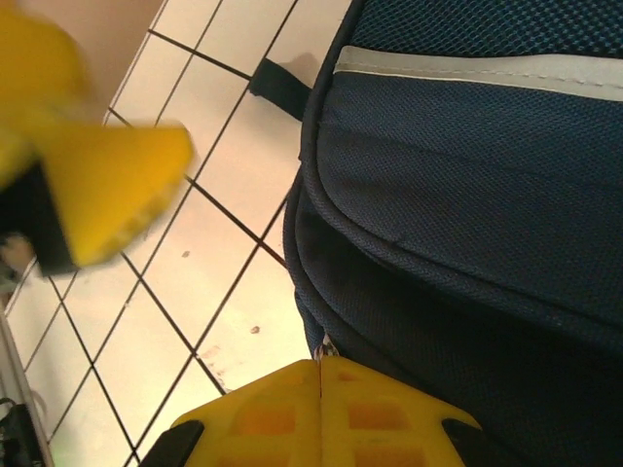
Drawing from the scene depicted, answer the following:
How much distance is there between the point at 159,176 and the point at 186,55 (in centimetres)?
29.4

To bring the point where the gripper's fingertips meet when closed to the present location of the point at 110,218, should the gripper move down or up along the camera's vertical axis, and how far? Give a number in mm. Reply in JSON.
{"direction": "up", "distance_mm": 42}

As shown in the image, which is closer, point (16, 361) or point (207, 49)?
point (207, 49)

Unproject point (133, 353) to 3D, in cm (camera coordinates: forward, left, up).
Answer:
(33.1, 15.4, -10.1)

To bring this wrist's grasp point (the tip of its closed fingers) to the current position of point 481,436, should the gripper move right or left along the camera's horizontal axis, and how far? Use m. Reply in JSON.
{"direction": "right", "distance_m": 0.024}

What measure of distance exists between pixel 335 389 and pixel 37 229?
0.14 meters

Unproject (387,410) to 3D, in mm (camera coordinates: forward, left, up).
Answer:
(69, -14, -31)

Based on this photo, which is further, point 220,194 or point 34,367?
point 34,367

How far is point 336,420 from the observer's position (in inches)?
2.45

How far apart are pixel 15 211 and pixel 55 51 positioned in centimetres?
10.0

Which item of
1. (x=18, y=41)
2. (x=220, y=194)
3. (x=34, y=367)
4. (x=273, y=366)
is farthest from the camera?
(x=34, y=367)

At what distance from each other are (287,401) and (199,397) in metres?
0.24

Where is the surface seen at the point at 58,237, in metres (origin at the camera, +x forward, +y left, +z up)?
(0.145, 0.096, 0.000)

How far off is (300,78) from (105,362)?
0.997 feet

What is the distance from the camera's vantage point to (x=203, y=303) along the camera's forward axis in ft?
0.97

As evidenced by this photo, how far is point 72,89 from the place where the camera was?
7.5 centimetres

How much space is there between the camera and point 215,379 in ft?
0.90

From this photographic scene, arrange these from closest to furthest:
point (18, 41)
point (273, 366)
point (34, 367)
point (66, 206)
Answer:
1. point (18, 41)
2. point (66, 206)
3. point (273, 366)
4. point (34, 367)

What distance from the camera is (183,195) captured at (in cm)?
33.7

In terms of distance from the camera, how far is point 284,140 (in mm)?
284

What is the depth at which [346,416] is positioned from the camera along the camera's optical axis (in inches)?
2.51

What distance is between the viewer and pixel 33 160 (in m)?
0.14

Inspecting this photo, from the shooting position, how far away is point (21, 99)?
0.07 meters

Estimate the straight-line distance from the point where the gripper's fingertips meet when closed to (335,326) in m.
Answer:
0.01

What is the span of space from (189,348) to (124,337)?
0.09 m

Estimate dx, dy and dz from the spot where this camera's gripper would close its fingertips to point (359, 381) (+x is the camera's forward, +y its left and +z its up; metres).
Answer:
(-0.017, -0.008, 0.006)
